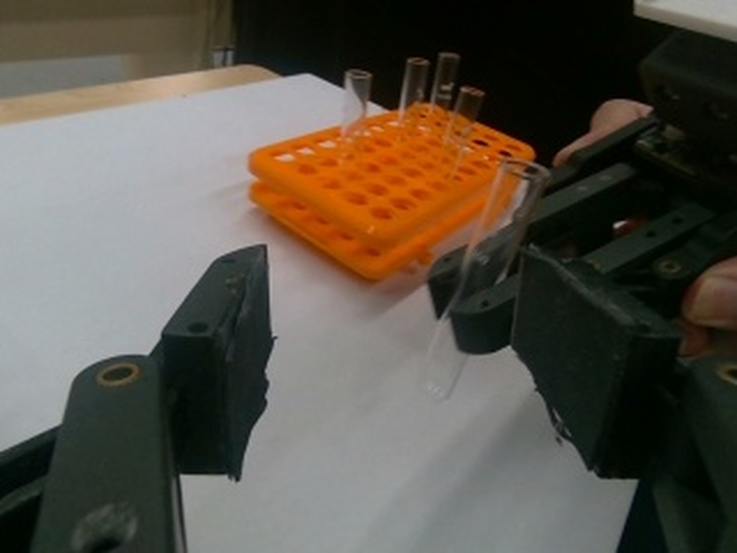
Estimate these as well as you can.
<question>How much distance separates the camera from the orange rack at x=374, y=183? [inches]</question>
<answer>The camera is 13.4 inches from the orange rack at x=374, y=183.</answer>
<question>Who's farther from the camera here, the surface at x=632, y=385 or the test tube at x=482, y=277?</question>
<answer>the test tube at x=482, y=277</answer>
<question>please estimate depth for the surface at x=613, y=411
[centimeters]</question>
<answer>Depth: 7.3 centimeters.</answer>
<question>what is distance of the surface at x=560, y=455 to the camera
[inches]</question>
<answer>Estimated at 10.1 inches.</answer>
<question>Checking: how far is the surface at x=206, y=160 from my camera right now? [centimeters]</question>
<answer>Somewhere near 41.5 centimeters.</answer>
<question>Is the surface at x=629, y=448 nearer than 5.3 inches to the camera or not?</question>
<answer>yes</answer>
